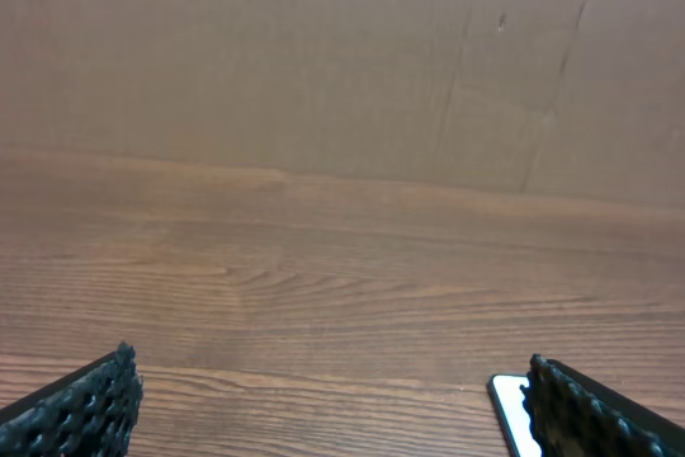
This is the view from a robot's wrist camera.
Laterally, the phone at (506, 382) lies away from the gripper tips by 0.126 m right.
In the wrist camera image, the vertical offset of the phone at (506, 382) from the gripper's pointing line is 0.164 m down.
The approach depth from the fingertips to the phone at (506, 382) is about 0.153 m.
